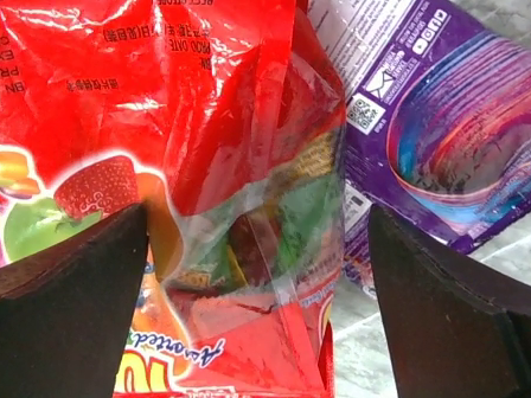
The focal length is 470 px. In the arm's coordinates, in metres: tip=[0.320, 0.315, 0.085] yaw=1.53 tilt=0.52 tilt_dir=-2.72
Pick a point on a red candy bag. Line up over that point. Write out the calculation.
Red candy bag: at (173, 87)
Where the gripper would land: (256, 216)
Offset right in the picture ≈ -0.016 m
Offset up in the picture ≈ 0.046 m
Picture right, in the arm's axes = (cos(yaw), sin(yaw)) = (cos(1.53), sin(1.53)) = (0.041, 0.999)
Picture up, in the arm's axes = (-sin(yaw), cos(yaw)) = (-0.999, 0.041)
Move = offset right · picture right + offset up · picture up = -0.016 · (0.041, 0.999) + 0.046 · (-0.999, 0.041) = (-0.047, -0.014) m
New position = tip + move = (0.320, 0.315) + (-0.047, -0.014) = (0.273, 0.301) m
Length of the move = √((-0.047)² + (-0.014)²) = 0.049 m
Lined up before the move (within 0.02 m)? 0.049 ≥ 0.02, so no
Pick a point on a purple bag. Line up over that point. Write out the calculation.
Purple bag: at (468, 128)
Where the gripper would land: (256, 216)
Offset right in the picture ≈ 0.065 m
Offset up in the picture ≈ 0.021 m
Picture right, in the arm's axes = (cos(yaw), sin(yaw)) = (cos(1.53), sin(1.53)) = (0.041, 0.999)
Picture up, in the arm's axes = (-sin(yaw), cos(yaw)) = (-0.999, 0.041)
Move = offset right · picture right + offset up · picture up = 0.065 · (0.041, 0.999) + 0.021 · (-0.999, 0.041) = (-0.018, 0.066) m
New position = tip + move = (0.320, 0.315) + (-0.018, 0.066) = (0.302, 0.381) m
Length of the move = √((-0.018)² + 0.066²) = 0.068 m
Lined up before the move (within 0.02 m)? 0.068 ≥ 0.02, so no
